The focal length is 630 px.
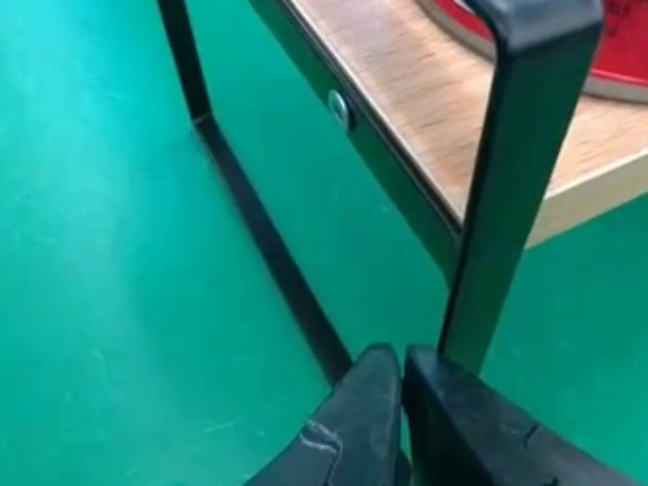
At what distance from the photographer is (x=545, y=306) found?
235 mm

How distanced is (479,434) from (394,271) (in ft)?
0.584

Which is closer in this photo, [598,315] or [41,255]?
[598,315]

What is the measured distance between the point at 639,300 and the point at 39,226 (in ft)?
0.800

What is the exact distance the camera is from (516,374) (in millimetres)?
220

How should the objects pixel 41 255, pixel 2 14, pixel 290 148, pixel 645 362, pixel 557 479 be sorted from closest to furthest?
pixel 557 479 < pixel 645 362 < pixel 41 255 < pixel 290 148 < pixel 2 14

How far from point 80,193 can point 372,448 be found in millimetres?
245

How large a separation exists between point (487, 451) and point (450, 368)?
25 millimetres

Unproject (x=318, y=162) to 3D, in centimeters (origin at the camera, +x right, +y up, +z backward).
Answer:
(-0.2, 3.6, -28.6)

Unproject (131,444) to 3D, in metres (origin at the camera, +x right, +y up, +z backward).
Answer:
(-0.065, -0.068, -0.215)

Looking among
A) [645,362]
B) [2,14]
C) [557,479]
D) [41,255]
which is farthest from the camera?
[2,14]

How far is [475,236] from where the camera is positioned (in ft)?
0.279

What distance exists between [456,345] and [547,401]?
12.5 centimetres

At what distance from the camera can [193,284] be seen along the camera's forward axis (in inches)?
9.89

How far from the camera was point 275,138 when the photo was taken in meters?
0.295

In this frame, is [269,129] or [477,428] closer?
[477,428]

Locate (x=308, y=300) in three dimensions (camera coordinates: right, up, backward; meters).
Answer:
(-0.006, -0.022, -0.243)

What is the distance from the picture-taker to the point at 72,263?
26.0 cm

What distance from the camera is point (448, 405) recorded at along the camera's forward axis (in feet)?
0.264

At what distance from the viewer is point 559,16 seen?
2.42 inches

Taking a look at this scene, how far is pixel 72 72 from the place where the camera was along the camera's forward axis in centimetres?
33.1

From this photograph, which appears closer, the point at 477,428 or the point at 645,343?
the point at 477,428
